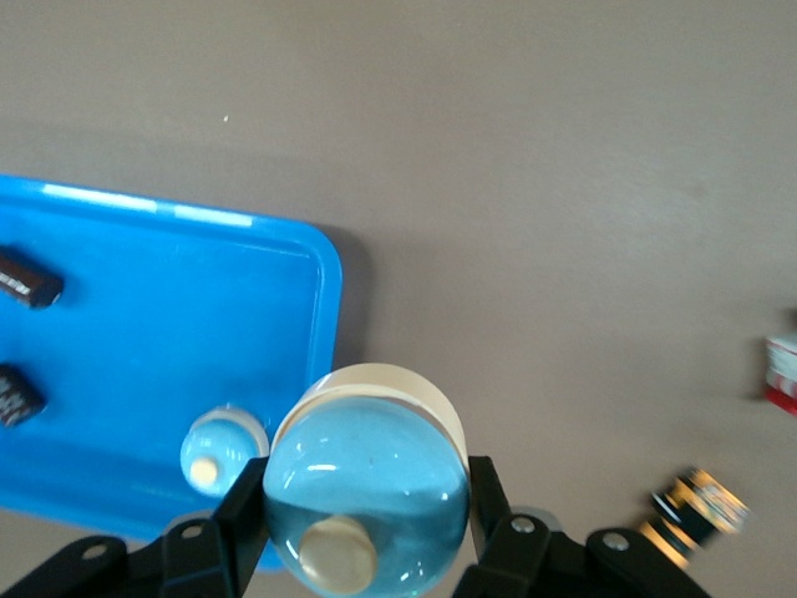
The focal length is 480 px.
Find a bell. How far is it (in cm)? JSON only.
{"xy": [369, 486], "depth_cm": 12.0}
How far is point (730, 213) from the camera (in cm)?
31.1
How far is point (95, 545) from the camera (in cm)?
10.3
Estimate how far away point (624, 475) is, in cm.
34.6
